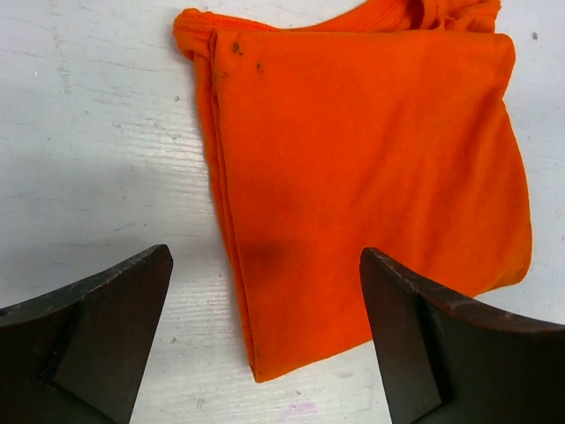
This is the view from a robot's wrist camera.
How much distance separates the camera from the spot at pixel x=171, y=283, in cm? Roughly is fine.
20 cm

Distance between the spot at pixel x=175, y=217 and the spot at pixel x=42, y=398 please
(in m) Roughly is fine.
0.13 m

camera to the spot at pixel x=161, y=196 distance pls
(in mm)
193 mm

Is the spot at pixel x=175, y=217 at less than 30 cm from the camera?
Yes

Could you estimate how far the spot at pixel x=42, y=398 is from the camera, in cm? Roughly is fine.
7 cm

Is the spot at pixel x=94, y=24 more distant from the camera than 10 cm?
Yes

